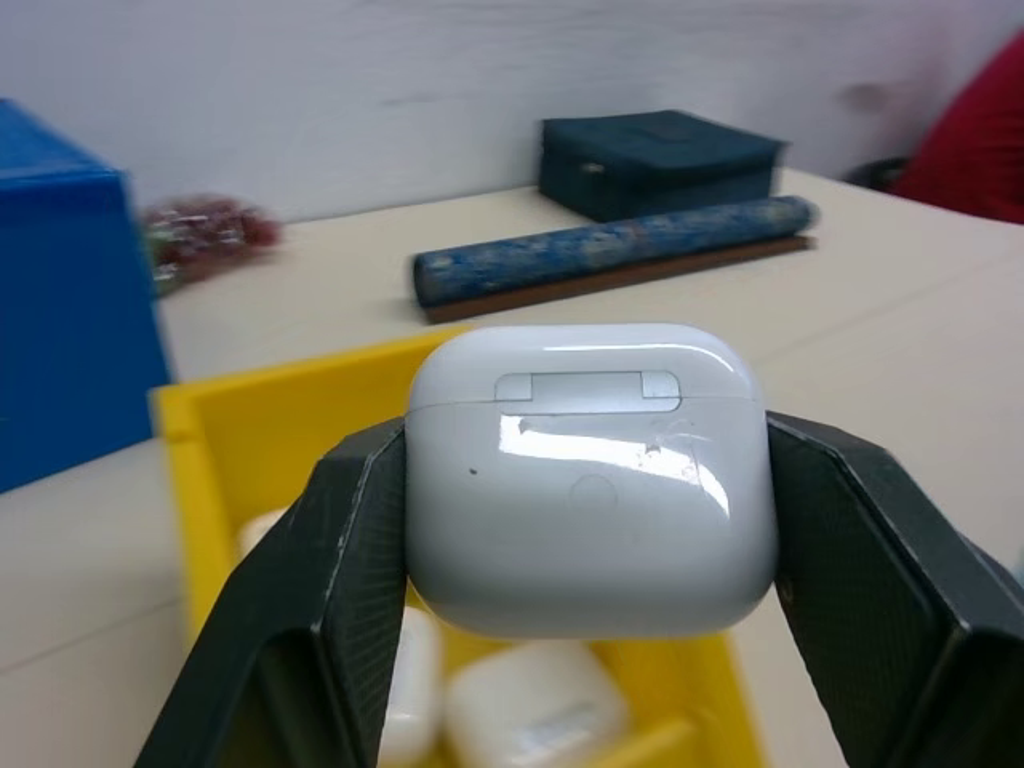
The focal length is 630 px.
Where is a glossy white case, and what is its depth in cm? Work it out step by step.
Location: (588, 500)
Opposite edges: (408, 480), (770, 480)
Size in pixels = 770 - 408 = 362 px
Physical size ≈ 4.9 cm
Distance = focal length × physical size / size in pixels = 630 × 4.9 / 362 = 8.5 cm
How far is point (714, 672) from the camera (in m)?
0.154
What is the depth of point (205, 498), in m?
0.191
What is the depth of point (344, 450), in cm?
8.4
